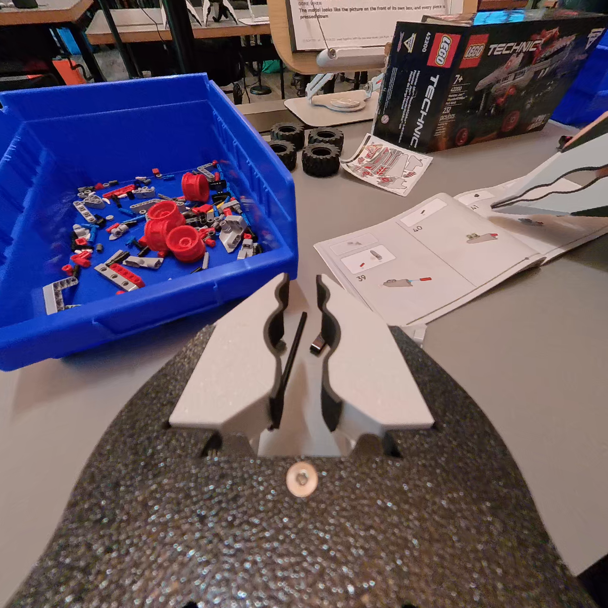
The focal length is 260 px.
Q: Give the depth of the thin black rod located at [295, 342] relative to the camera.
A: About 20.3 cm.
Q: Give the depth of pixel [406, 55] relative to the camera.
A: About 34.4 cm.
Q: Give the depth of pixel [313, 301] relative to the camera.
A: About 23.3 cm.
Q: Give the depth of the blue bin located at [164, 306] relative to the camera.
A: About 17.6 cm.
